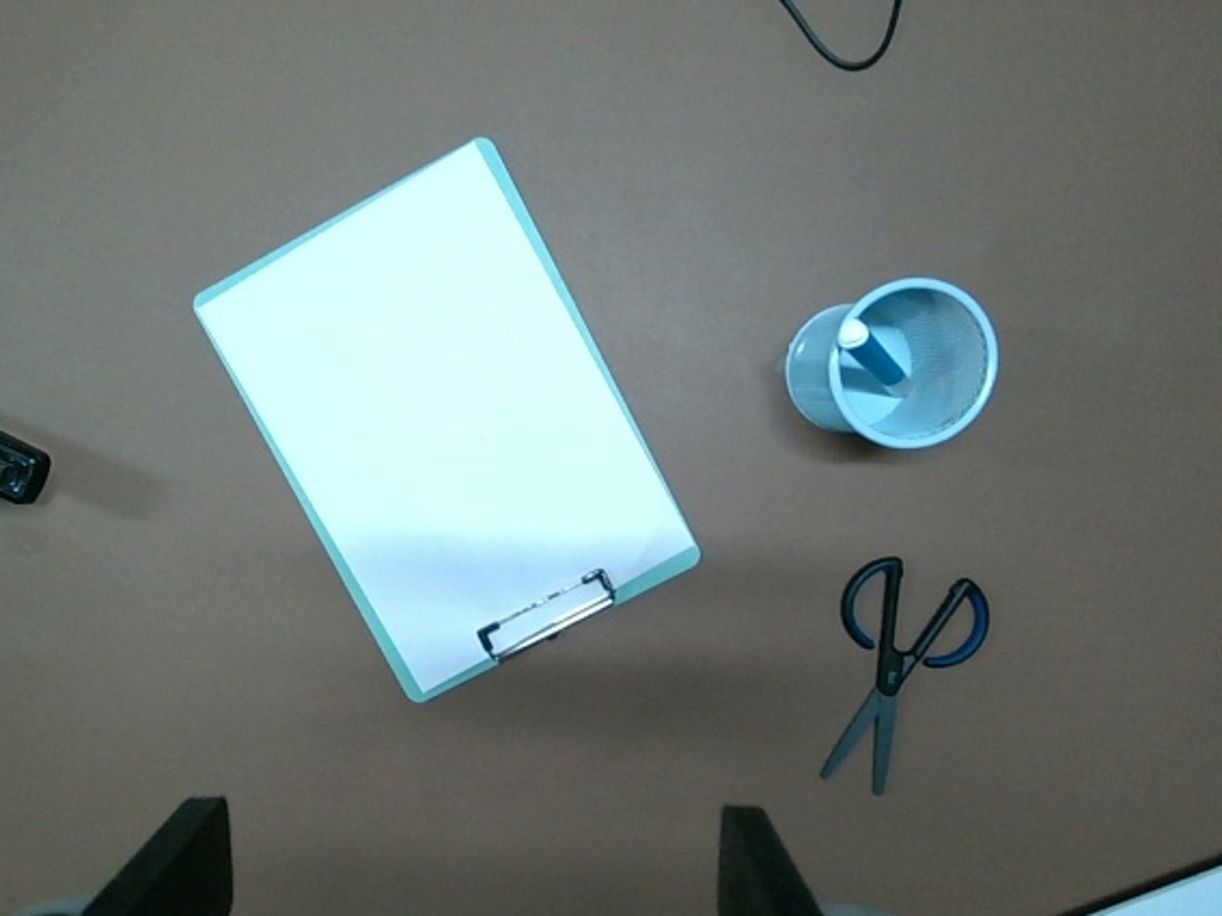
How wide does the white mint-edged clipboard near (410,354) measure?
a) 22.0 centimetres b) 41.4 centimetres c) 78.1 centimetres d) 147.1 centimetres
a
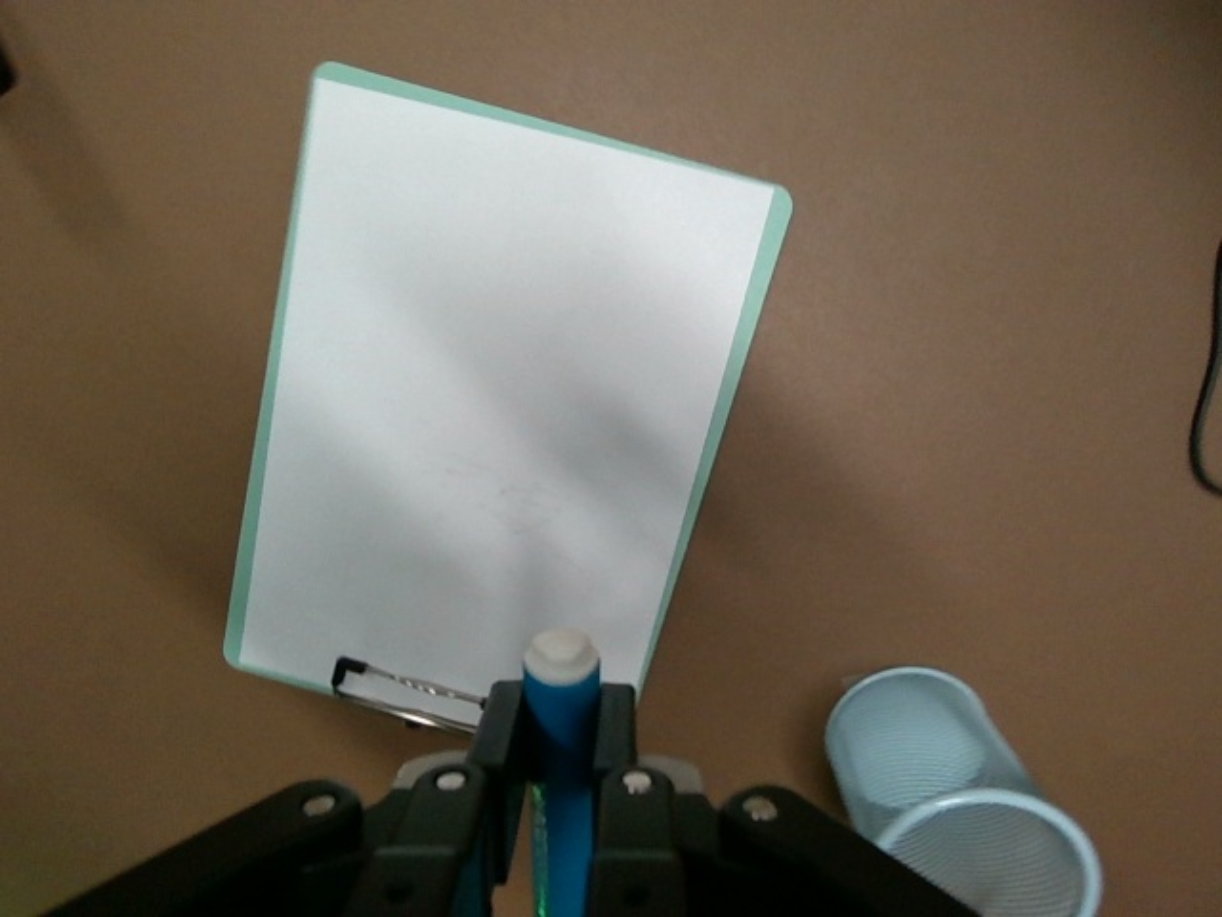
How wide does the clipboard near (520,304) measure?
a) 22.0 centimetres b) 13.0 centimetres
a
